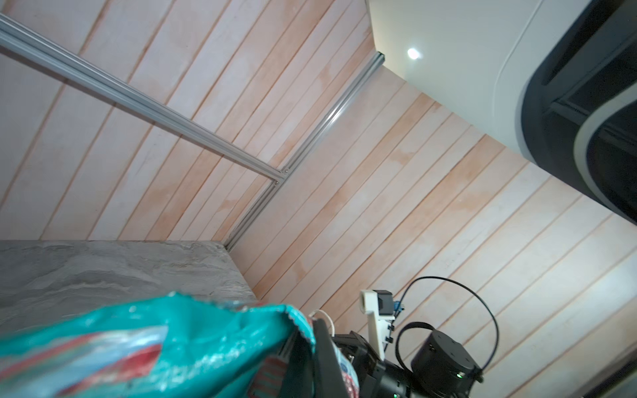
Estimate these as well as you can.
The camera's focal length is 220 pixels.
Assess if the spot at pixel column 156, row 239 is at a larger distance from the camera than the spot at pixel column 63, row 275.
Yes.
Assess if the spot at pixel column 494, row 359 is at a larger distance from the camera than the spot at pixel column 168, row 23.
Yes.
Assess if the spot at pixel column 214, row 262 is at a larger distance from the camera than the spot at pixel column 69, row 221.
Yes.
Estimate the camera's range to the spot at pixel column 49, row 276. A rough figure will do.
45 centimeters.
